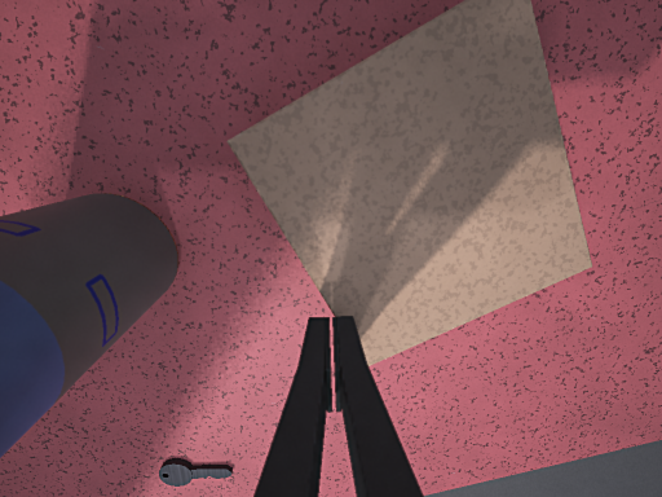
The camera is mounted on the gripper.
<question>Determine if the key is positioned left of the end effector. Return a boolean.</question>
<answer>true</answer>
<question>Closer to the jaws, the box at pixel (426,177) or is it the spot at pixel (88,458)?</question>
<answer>box</answer>
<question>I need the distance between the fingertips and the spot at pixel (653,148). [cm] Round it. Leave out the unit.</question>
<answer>16</answer>
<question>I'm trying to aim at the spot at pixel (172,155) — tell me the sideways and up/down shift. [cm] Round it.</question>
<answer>left 7 and up 7</answer>
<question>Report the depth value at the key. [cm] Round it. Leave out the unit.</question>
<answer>18</answer>
